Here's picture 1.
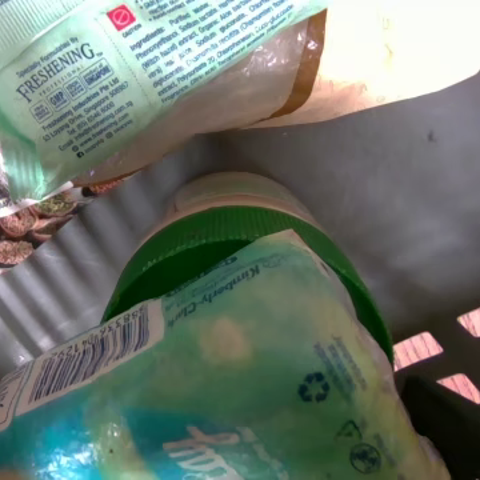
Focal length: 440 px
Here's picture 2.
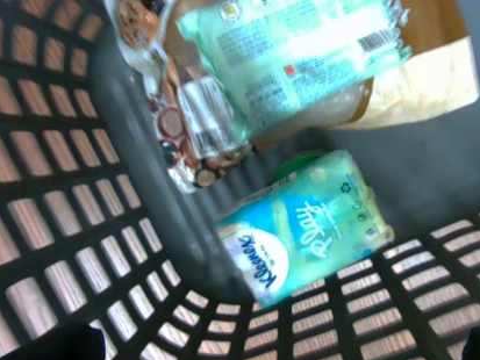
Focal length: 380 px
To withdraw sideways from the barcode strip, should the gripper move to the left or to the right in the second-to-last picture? right
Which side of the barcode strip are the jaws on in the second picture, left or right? left
